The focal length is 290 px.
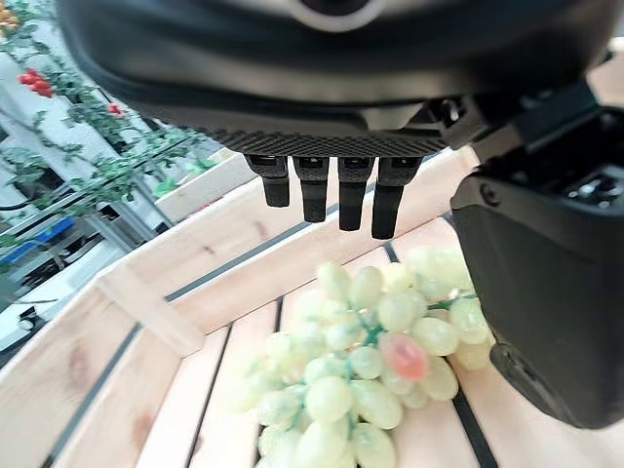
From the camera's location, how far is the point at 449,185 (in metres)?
0.29

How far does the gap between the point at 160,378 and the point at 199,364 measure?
0.04m

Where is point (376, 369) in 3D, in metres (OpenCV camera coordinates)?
(0.027, 0.066, 0.157)

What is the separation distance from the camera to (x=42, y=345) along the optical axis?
24.2cm

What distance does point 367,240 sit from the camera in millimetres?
325

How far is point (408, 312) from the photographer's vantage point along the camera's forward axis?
6.48 inches

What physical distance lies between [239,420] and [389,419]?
0.421 feet

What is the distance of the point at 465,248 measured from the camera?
0.08m

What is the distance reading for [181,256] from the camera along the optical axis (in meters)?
0.33

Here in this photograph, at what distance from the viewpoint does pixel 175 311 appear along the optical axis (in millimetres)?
338

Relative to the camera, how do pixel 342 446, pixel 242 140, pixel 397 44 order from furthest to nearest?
1. pixel 342 446
2. pixel 242 140
3. pixel 397 44

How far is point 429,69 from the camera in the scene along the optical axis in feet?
0.15

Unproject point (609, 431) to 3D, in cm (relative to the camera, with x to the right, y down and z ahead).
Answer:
(11.2, 7.4, 11.4)

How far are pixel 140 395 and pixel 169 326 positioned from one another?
0.07 m

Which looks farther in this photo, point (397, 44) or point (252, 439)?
point (252, 439)

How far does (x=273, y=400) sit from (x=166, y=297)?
0.23m

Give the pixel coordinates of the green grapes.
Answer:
(361,374)

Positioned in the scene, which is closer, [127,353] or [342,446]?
[342,446]
